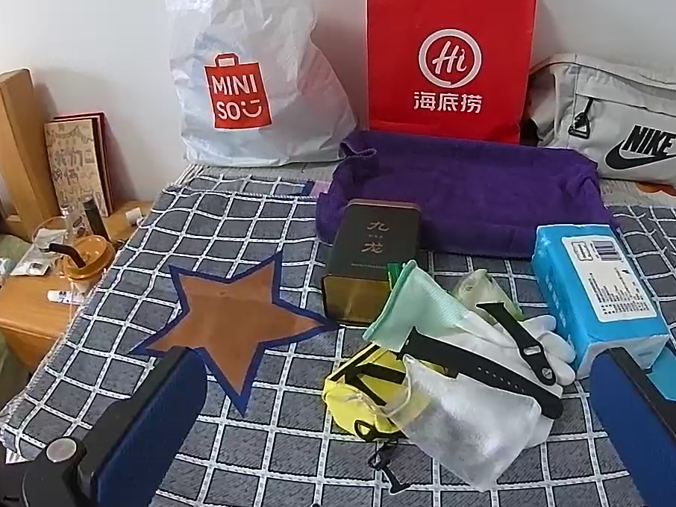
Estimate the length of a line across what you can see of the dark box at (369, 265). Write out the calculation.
True span ≈ 12.9 cm
Opposite edges: (351, 323), (389, 201)
Span in pixels = √((389 − 351)² + (323 − 201)²) = 128 px
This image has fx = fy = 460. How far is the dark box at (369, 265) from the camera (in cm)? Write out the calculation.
Depth = focal length × true span / span in pixels = 460 × 12.9 / 128 = 46.4 cm
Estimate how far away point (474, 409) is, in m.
0.304
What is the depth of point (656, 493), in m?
0.068
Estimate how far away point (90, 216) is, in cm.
70.2
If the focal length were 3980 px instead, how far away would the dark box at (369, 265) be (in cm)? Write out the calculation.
Depth = focal length × true span / span in pixels = 3980 × 12.9 / 128 = 401.1 cm
